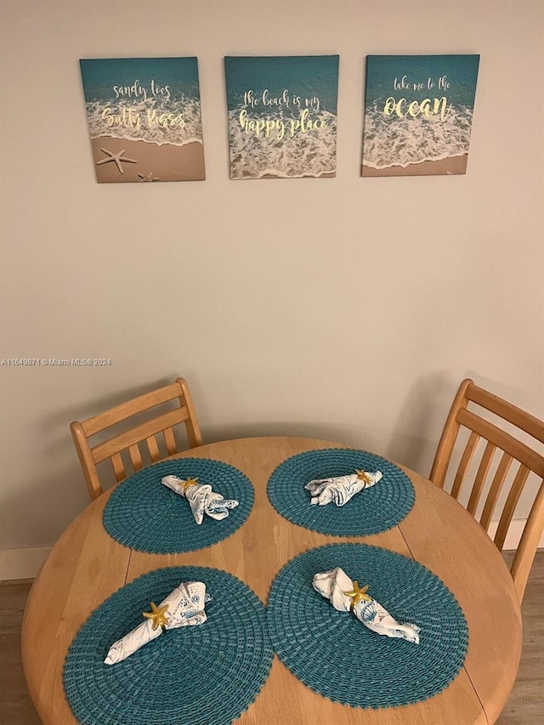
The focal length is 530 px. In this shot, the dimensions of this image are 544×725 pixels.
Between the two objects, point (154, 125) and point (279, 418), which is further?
point (279, 418)

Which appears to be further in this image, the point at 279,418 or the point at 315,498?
the point at 279,418

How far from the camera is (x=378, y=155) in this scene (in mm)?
1694

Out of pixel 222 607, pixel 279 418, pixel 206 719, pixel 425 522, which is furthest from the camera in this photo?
pixel 279 418

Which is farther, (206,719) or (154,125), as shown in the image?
(154,125)

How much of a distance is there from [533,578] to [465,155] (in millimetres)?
1680

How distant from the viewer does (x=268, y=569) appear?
1.22 m

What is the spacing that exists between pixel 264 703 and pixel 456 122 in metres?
1.65

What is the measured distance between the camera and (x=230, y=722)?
0.90 metres

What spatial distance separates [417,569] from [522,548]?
1.03ft

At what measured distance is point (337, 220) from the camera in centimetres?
177

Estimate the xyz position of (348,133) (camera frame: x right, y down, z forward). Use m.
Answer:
(0.24, -0.72, 1.68)

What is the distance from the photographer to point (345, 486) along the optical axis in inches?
56.2

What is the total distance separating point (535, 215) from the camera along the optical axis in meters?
1.81

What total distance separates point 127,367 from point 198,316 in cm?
33

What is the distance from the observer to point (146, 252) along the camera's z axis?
5.80ft

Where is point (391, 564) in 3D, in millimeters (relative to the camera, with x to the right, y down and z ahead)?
(274, 463, 1217)

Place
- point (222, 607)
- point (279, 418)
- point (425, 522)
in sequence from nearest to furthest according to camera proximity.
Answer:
1. point (222, 607)
2. point (425, 522)
3. point (279, 418)

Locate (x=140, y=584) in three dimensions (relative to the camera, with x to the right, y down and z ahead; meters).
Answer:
(-0.29, 0.49, 1.18)

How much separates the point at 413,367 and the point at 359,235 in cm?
54

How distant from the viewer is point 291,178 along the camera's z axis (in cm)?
171

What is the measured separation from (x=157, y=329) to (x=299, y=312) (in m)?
0.50

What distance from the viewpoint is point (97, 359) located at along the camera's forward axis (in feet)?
6.27
